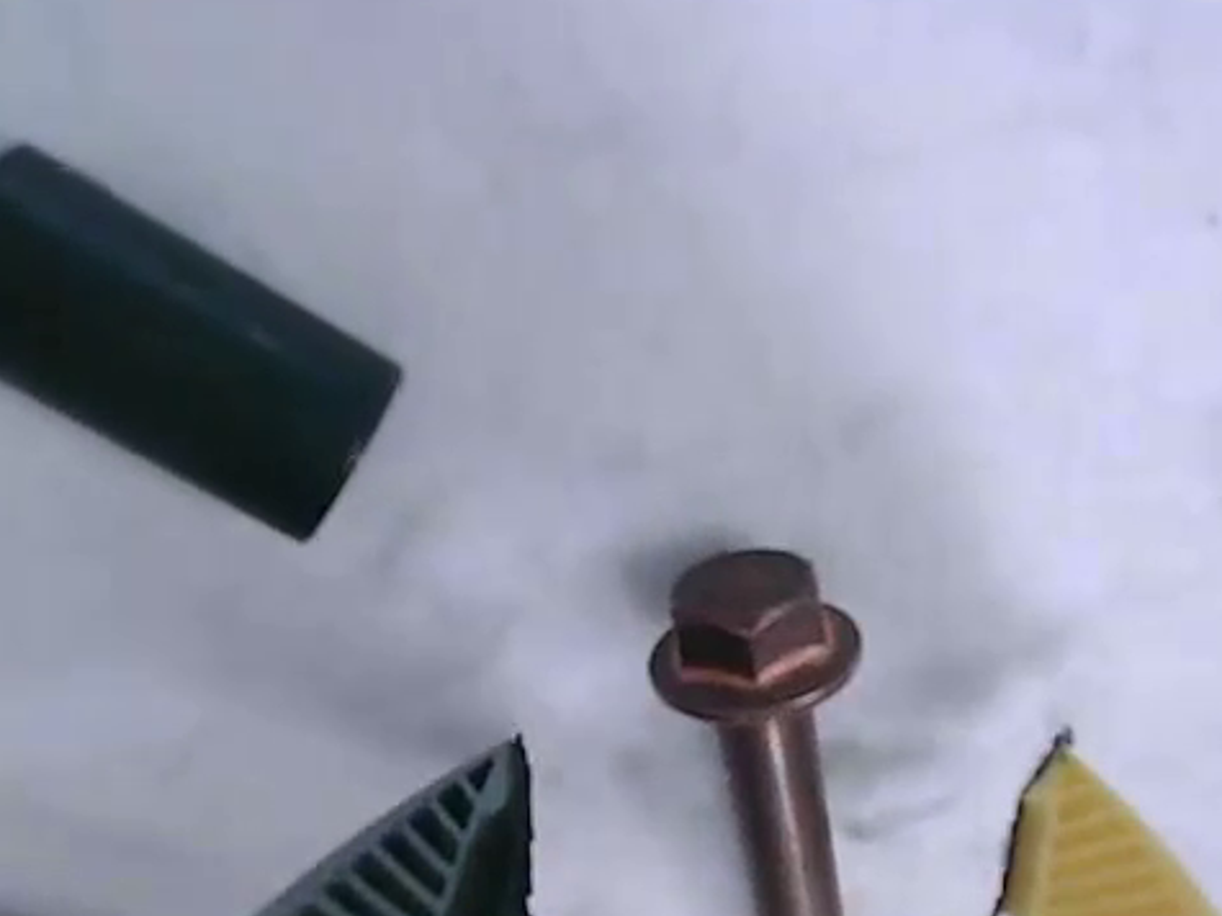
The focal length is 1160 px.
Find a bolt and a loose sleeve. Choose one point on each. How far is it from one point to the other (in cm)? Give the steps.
Bolt: at (760, 659), depth: about 11.8 cm
Loose sleeve: at (155, 340), depth: about 10.5 cm
Difference across the image: about 6.4 cm
Depth difference = 11.8 - 10.5 = 1.3 cm
Distance = sqrt(difference across the image^2 + depth difference^2) = sqrt(6.4^2 + 1.3^2) = 6.5 cm
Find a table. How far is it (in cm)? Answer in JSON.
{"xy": [1120, 271], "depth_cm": 12.2}
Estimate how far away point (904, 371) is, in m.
0.124
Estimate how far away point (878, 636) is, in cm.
13.4
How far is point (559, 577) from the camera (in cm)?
12.9
